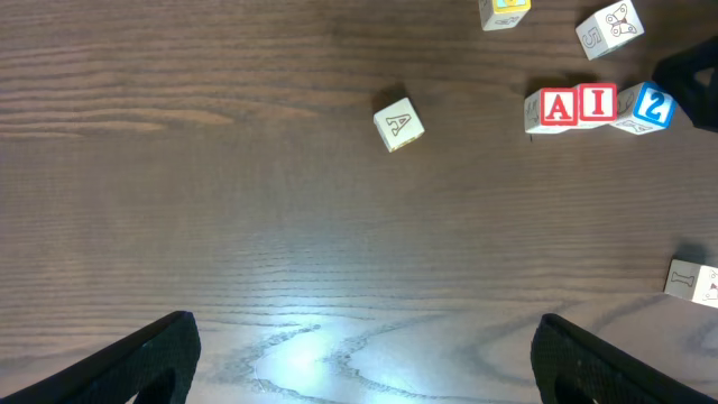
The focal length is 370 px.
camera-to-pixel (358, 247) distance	31.5 centimetres
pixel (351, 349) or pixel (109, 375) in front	Pixel (109, 375)
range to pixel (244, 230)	31.7 centimetres
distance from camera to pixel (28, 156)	31.9 centimetres
